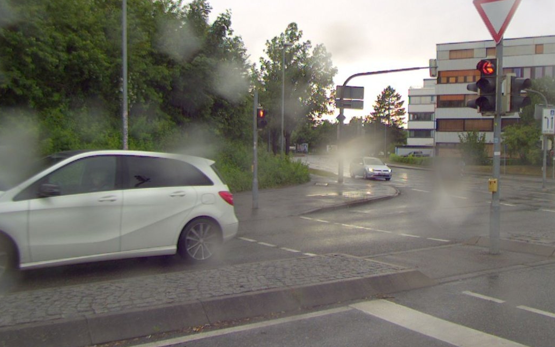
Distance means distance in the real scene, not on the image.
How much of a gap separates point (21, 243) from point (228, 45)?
61.7ft

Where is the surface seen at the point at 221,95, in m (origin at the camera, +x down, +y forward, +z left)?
(-3.82, 26.74, 2.79)

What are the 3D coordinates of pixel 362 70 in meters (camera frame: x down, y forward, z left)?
(-5.53, 29.19, -4.78)

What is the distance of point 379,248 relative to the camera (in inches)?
339

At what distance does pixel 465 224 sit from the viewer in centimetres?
1178

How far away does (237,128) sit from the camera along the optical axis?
28.3 metres

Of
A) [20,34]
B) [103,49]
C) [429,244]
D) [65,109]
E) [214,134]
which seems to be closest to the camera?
[429,244]

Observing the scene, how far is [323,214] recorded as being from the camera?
13193mm

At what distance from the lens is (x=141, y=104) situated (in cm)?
2072

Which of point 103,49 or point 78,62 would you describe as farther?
point 103,49

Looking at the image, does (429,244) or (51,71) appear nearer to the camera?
(429,244)

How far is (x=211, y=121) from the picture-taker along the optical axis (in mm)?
25087

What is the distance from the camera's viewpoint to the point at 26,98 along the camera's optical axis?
15.4 m

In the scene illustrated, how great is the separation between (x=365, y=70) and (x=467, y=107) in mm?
21141

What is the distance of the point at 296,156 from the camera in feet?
82.4

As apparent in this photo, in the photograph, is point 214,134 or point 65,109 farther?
point 214,134

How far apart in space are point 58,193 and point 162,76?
16.0 meters

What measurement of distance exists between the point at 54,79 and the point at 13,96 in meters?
1.41

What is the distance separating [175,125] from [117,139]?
467 cm

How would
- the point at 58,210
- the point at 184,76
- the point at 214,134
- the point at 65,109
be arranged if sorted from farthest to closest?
the point at 214,134 > the point at 184,76 > the point at 65,109 > the point at 58,210

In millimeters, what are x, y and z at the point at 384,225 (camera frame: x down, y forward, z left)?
(1107, 11618, -2370)

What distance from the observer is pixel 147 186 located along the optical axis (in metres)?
7.17

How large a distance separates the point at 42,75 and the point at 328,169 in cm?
2258
